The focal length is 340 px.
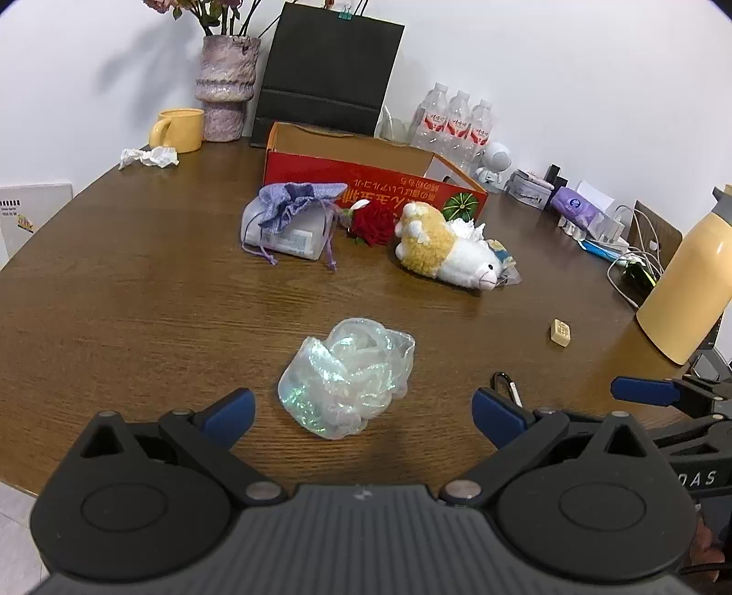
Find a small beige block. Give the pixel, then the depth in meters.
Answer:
[561,332], 0.345 meters

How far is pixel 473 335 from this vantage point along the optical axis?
319mm

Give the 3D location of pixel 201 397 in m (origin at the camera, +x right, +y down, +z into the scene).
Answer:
(-0.106, 0.058, 0.199)

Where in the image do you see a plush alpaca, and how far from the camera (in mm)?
(449, 250), 349 mm

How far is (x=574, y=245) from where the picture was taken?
69.7 cm

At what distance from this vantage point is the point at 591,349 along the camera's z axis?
14.05 inches

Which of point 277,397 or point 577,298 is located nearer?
point 277,397

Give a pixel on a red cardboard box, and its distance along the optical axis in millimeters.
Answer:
[366,176], 435 millimeters

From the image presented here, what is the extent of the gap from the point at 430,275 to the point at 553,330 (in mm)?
158

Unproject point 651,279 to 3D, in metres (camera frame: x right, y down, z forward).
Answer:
(0.648, -0.062, 0.571)

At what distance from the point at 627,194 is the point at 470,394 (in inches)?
49.08

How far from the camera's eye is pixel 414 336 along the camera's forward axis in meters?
0.297

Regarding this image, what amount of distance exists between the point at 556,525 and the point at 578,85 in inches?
44.41

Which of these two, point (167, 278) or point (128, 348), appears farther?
point (167, 278)

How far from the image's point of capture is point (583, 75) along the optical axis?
68.0 centimetres

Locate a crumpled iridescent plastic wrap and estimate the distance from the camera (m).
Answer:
(348, 373), 0.174 m

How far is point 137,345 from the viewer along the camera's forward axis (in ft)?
0.695

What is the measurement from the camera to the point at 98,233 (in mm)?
298

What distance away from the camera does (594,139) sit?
0.819 metres

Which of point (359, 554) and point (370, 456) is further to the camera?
point (370, 456)

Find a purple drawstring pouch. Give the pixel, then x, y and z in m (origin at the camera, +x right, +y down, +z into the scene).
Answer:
(293, 206), at (-0.064, -0.089, 0.292)

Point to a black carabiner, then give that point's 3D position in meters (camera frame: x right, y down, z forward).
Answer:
(509,384), at (0.125, 0.067, 0.272)

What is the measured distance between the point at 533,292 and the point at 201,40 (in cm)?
87.1
